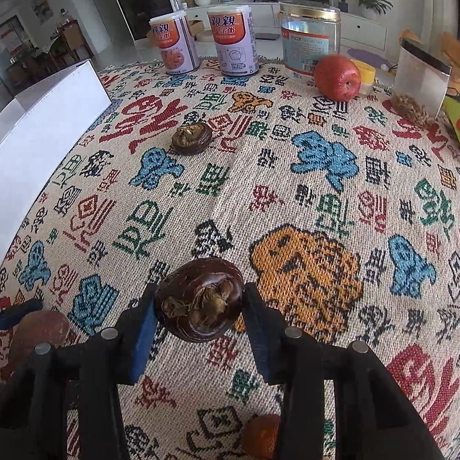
[request] I'm about to grab the dark brown round fruit at x=197, y=299. How wide is it?
[reply] approximately 4.3 cm
[request] Which is nearer to us in this shot, the dark brown round fruit at x=197, y=299 or the red apple at x=337, y=75?
[reply] the dark brown round fruit
[request] How much is the distance from the dark brown round fruit at x=197, y=299 to the red apple at x=337, y=75?
[reply] approximately 28.8 cm
